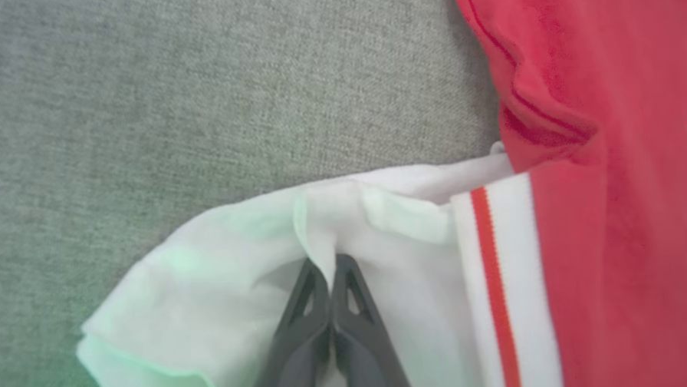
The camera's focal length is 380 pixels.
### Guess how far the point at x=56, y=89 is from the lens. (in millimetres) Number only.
88

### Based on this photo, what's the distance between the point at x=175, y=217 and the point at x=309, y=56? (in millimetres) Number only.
55

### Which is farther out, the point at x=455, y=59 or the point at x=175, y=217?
point at x=455, y=59

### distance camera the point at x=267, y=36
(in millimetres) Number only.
102

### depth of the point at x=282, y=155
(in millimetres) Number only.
99

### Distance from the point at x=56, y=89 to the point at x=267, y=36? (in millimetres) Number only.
52

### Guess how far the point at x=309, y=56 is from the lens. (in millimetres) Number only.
104

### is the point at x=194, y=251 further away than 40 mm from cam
yes

